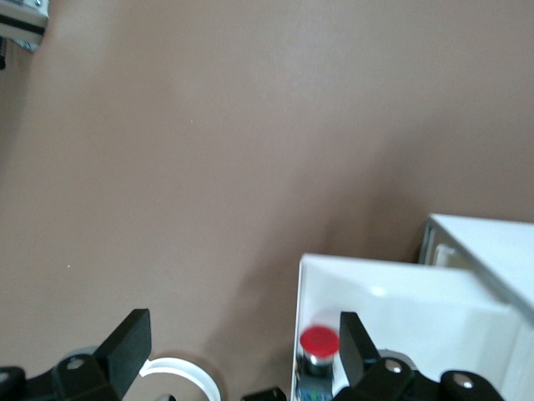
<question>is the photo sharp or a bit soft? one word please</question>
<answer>soft</answer>
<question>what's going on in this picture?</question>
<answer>a robot's black gripper fingers are near a plain brownish surface, with a white open container holding something with a red top at the lower right.</answer>
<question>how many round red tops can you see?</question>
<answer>there's just one.</answer>
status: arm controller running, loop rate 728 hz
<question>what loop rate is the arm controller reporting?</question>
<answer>it's reporting 728 hz.</answer>
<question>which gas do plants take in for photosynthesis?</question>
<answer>carbon dioxide</answer>
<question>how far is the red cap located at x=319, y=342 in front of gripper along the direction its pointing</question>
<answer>Looks like 11.5 centimeters.</answer>
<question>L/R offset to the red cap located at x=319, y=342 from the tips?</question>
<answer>Roughly 5.7 centimeters right for the red cap located at x=319, y=342.</answer>
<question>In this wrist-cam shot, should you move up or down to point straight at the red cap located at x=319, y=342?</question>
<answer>Shift down.</answer>
